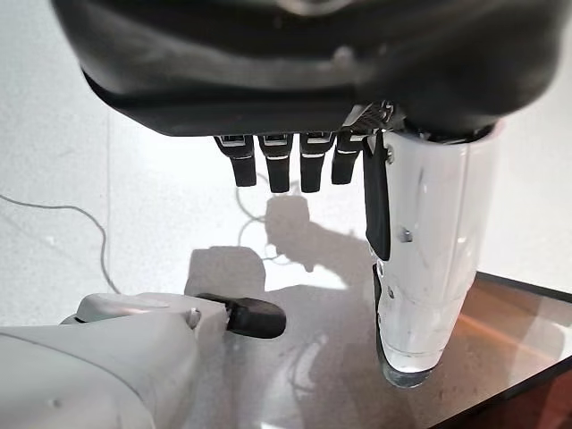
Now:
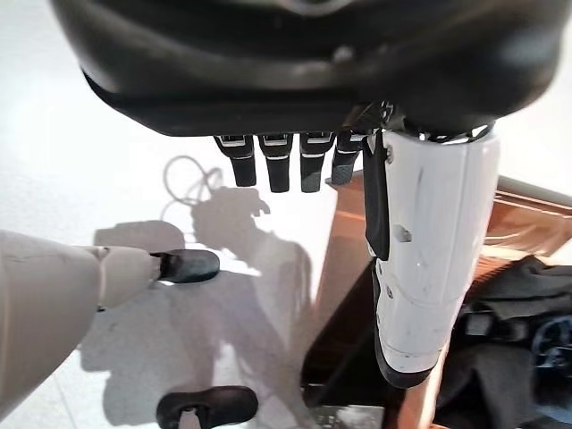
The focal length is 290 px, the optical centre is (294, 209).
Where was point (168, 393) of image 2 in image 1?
out of view
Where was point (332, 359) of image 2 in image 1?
out of view
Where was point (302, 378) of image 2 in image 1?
out of view
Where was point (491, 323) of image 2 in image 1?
out of view
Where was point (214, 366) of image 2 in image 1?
out of view
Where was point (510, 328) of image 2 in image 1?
out of view
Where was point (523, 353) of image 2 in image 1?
out of view
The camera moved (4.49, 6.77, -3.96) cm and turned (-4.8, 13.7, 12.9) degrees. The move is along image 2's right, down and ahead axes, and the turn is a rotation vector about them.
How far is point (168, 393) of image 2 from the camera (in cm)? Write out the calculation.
In image 1: out of view, so can't triangulate
Estimated depth ≈ 53.4 cm
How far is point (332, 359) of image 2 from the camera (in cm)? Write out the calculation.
In image 1: out of view, so can't triangulate
Estimated depth ≈ 54.7 cm
